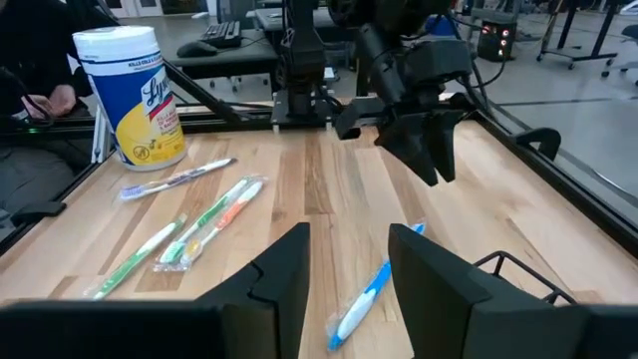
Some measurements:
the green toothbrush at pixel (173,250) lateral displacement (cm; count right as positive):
-18
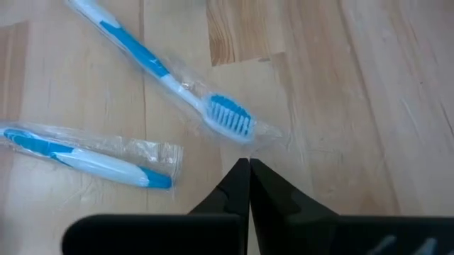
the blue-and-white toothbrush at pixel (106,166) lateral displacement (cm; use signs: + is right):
-8
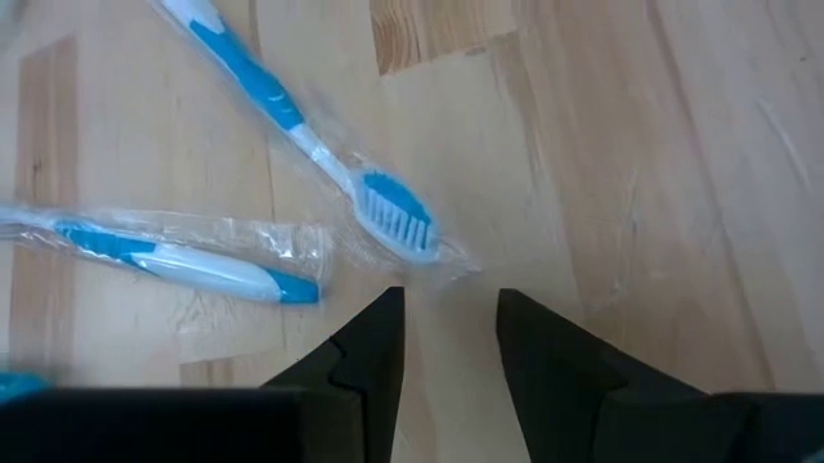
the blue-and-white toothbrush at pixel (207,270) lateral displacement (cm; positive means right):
-8
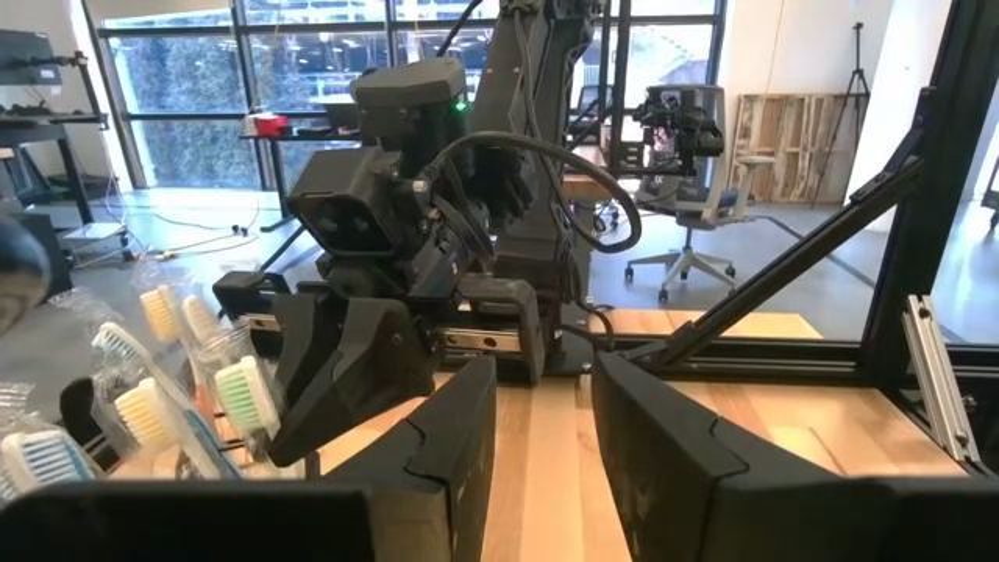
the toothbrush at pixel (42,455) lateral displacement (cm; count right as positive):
-16
